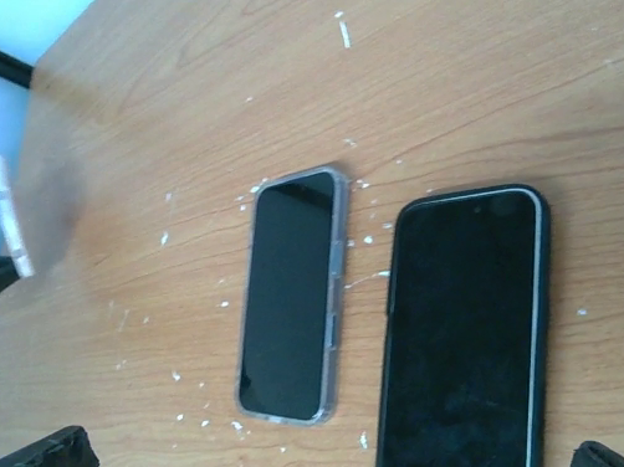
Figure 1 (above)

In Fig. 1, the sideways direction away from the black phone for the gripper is left.
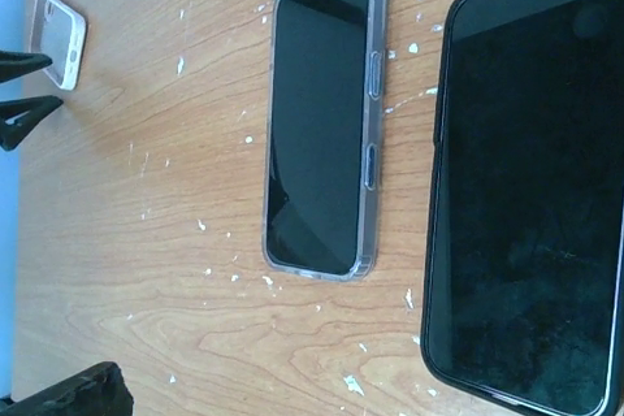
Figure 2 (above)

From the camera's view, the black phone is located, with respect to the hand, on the right.
